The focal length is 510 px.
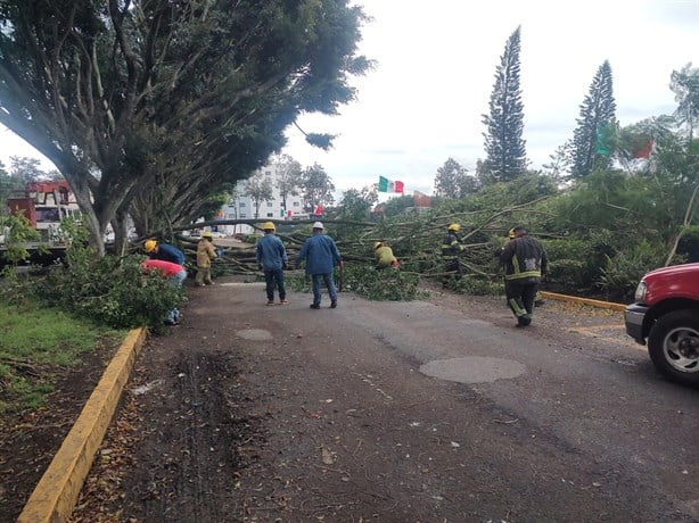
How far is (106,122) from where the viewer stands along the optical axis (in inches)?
523

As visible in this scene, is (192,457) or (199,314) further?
(199,314)

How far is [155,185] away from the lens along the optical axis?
18.9 metres

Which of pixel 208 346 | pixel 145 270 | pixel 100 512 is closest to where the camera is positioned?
pixel 100 512

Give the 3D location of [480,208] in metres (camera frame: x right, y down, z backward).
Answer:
(4.14, -1.67, -16.06)

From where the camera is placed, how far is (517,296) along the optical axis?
7840 millimetres

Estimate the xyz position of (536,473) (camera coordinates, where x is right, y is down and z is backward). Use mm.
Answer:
(1179, 1337, -3215)

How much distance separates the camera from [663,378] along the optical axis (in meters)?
5.09

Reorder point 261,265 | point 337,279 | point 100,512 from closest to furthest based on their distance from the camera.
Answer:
1. point 100,512
2. point 261,265
3. point 337,279

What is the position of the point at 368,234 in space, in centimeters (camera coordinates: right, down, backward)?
(54, -77, -1460)

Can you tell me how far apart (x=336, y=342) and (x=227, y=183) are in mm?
20823

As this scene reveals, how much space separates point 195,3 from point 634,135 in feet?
31.9

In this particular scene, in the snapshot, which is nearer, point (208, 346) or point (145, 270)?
point (208, 346)

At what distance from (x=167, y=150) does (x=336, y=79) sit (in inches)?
197

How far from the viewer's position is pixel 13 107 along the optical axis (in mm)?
10242

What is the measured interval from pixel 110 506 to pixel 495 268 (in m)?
11.0

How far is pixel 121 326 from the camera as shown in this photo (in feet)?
23.0

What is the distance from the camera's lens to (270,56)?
42.3 feet

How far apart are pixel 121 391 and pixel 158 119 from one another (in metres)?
9.31

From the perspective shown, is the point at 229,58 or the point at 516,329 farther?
the point at 229,58

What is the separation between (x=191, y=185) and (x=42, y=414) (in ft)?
62.6

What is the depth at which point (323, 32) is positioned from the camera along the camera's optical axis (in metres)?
12.3

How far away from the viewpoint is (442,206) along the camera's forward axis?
634 inches
